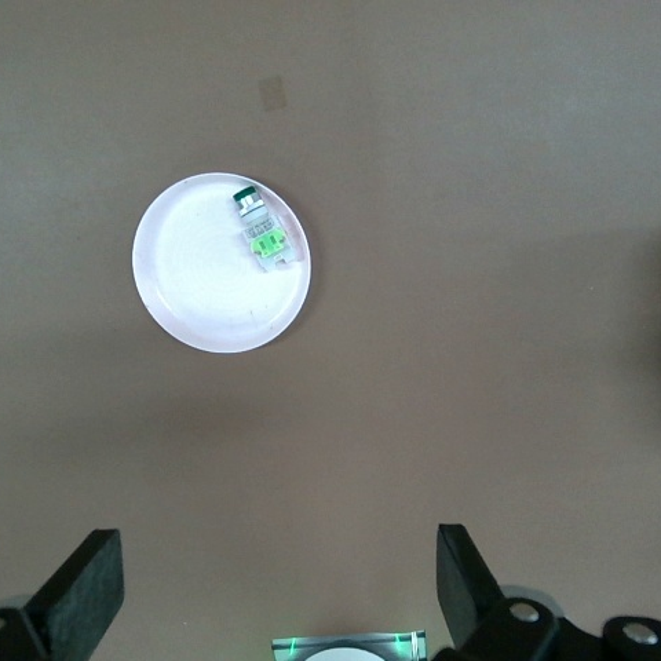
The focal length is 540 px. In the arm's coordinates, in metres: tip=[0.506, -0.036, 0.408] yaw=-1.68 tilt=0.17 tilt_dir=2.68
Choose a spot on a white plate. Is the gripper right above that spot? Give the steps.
White plate: at (204, 285)
Spot straight below the gripper: (330, 296)
Error right in the image ≈ -0.134 m
Error up in the image ≈ 0.013 m
Image right, in the arm's axes = (cos(yaw), sin(yaw)) = (cos(-1.68), sin(-1.68)) = (-0.109, -0.994)
Image up, in the arm's axes = (-sin(yaw), cos(yaw)) = (0.994, -0.109)
Move = error right × image right + error up × image up = -0.134 × (-0.109, -0.994) + 0.013 × (0.994, -0.109) = (0.028, 0.132) m
Target = tip + move = (0.506, -0.036) + (0.028, 0.132) = (0.534, 0.096) m
Distance to move = √(0.028² + 0.132²) = 0.135 m
Lined up (within 0.02 m)? 0.135 ≥ 0.02, so no
